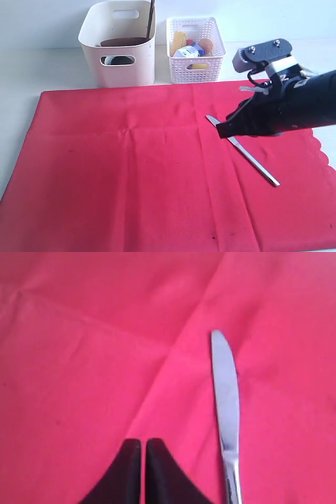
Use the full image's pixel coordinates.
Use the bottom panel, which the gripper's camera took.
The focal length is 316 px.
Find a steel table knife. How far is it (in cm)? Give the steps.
Position in the image: (225, 399)
Edge pixels: (218, 429), (239, 427)
Span in pixels = sqrt((239 - 218)**2 + (429 - 427)**2) = 21 px
Physical span ~ 1.5 cm
Distance = focal length * physical span / span in pixels = 316 * 1.5 / 21 = 22.6 cm
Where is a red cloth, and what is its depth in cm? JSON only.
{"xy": [66, 347], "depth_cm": 27.3}
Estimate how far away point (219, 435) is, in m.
0.233
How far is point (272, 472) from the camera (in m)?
0.219
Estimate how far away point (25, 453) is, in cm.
24.6
